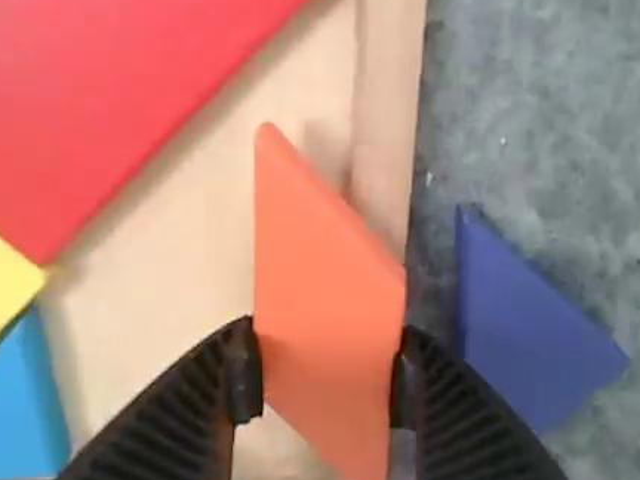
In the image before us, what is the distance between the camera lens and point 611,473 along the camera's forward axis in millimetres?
160

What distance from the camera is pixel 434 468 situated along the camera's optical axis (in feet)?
0.30

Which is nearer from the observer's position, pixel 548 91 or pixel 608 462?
pixel 548 91

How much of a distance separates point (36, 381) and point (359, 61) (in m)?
0.09

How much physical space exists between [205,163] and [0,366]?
58 millimetres

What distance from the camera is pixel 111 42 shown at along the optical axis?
11.5 cm

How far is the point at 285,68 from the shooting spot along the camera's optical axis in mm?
123

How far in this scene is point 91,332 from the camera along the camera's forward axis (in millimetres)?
140

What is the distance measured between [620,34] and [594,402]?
3.18 inches

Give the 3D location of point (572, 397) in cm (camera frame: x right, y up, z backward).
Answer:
(5.4, -3.4, -14.3)

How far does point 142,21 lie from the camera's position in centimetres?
11.4

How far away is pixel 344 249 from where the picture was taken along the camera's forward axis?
111 millimetres

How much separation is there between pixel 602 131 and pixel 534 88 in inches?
0.66

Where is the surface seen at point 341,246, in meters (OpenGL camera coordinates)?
(0.004, -0.001, -0.111)

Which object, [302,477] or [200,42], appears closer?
[200,42]

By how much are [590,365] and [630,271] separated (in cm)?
2.1

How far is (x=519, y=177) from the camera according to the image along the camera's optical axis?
0.13m

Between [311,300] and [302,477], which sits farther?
[302,477]

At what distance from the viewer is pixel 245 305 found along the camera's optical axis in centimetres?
13.9

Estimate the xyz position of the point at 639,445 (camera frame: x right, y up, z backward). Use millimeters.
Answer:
(75, -48, -157)
